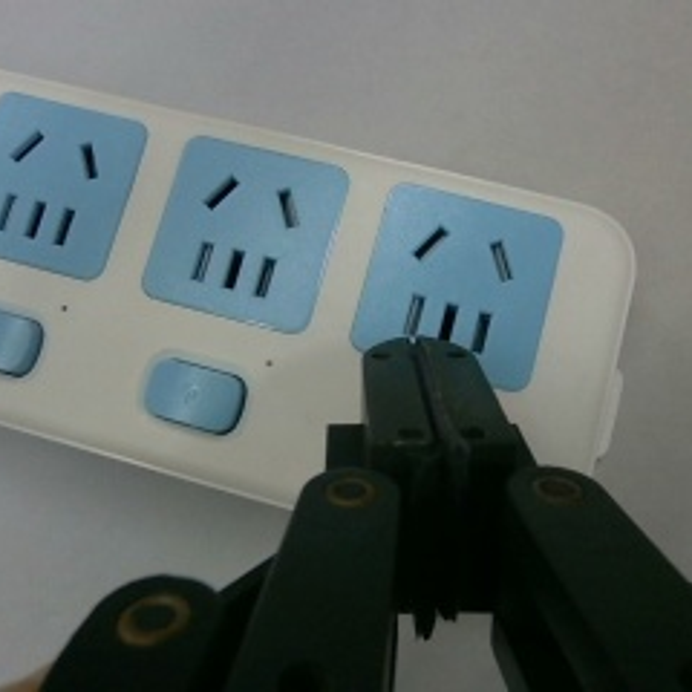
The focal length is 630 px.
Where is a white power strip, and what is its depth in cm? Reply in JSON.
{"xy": [96, 266], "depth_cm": 12.2}
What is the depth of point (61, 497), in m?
0.145
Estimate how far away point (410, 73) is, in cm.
15.6
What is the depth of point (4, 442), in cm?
14.8
